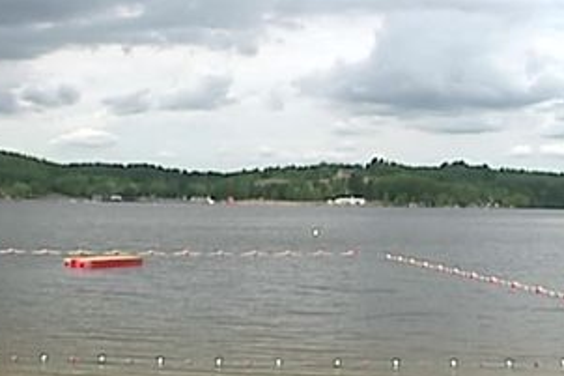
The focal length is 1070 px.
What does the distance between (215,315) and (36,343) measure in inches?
315

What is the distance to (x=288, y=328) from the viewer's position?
2986 cm

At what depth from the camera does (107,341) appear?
87.5 ft

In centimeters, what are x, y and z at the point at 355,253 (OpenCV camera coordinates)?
(481, 428, 7028)

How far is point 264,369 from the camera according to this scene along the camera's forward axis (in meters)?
22.4

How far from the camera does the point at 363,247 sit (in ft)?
255

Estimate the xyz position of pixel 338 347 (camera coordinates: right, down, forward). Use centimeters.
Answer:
(139, 388, 2614)

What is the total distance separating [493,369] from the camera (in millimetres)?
22897

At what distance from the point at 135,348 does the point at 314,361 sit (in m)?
4.63

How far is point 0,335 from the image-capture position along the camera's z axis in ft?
90.7

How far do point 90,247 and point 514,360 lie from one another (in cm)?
5421

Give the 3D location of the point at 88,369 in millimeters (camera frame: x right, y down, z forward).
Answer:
(-4024, 3769, 22029)

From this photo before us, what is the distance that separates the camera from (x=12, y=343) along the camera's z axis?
26212 millimetres

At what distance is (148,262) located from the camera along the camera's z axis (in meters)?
58.5

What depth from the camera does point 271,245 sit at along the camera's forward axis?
79744 millimetres

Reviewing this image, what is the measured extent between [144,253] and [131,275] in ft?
61.1

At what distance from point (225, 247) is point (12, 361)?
52866mm
